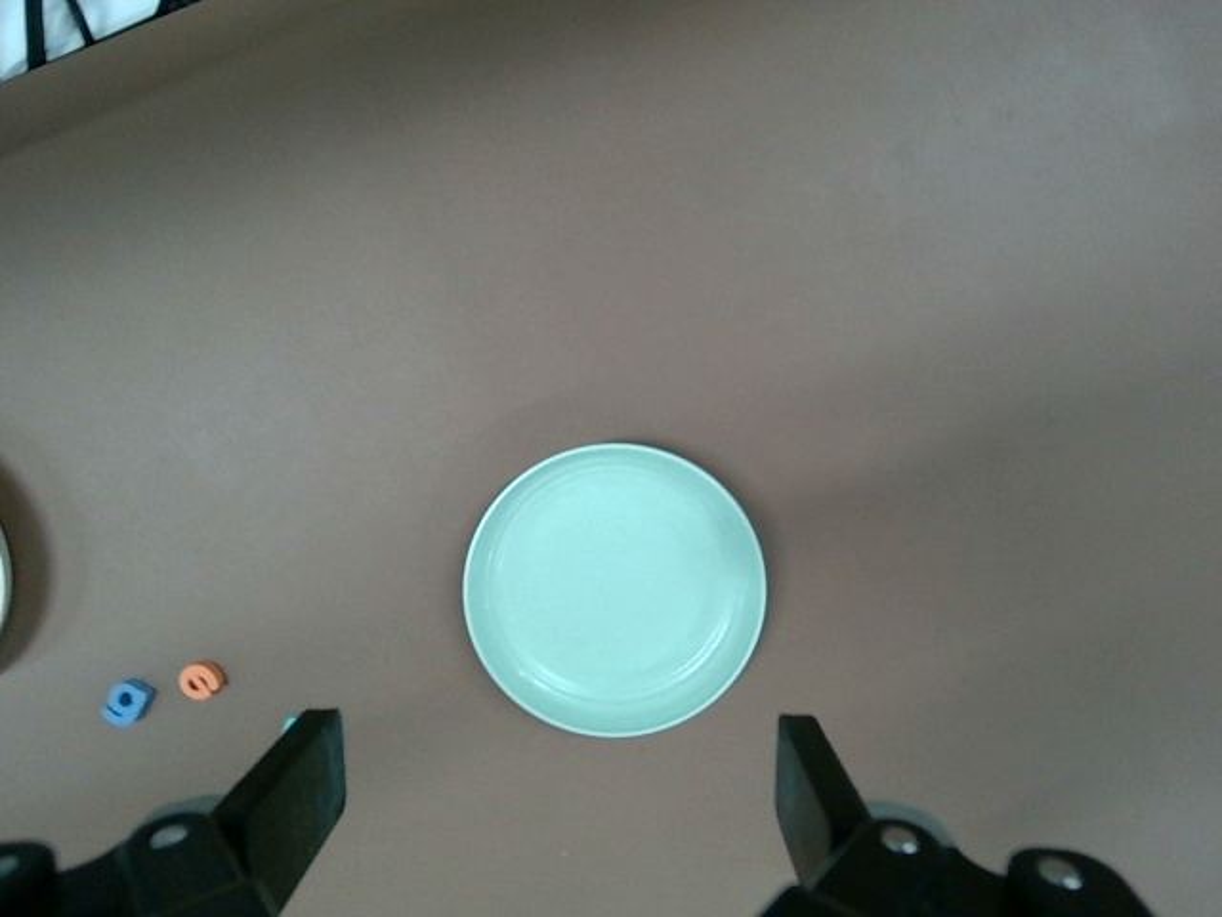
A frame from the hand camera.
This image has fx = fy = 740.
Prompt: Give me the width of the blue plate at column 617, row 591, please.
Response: Somewhere near 198 millimeters.

